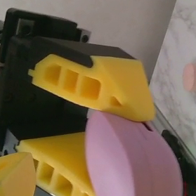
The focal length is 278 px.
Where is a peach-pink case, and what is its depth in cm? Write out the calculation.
Location: (193, 77)
Endpoints: (193, 62), (193, 92)
Size in pixels = 92 − 62 = 30 px
Real size ≈ 6.2 cm
Distance from the camera = focal length × real size / size in pixels = 278 × 6.2 / 30 = 57.5 cm
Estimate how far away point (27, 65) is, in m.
0.16
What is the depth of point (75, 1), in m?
0.70
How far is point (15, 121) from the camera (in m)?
0.17
